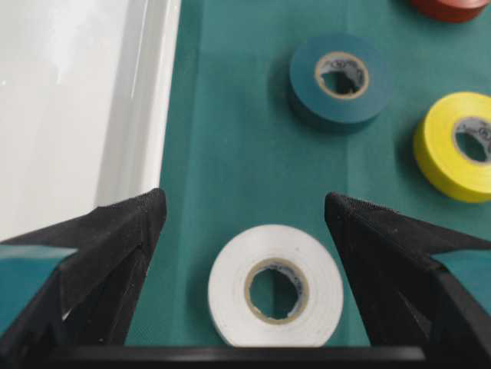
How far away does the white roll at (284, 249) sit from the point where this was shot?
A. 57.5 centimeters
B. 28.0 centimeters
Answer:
B
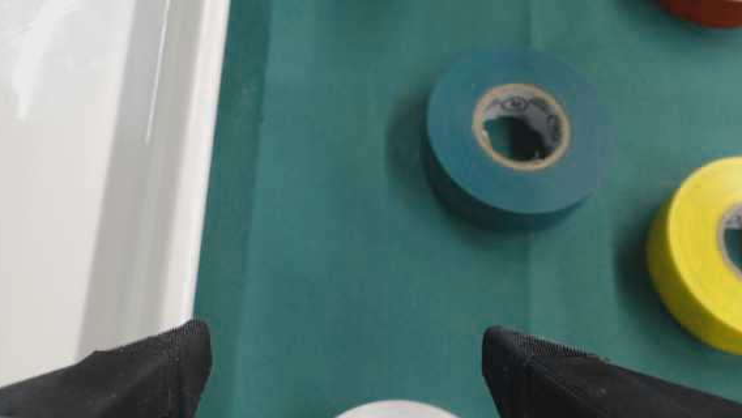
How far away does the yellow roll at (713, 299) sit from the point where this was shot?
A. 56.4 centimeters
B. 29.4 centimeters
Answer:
B
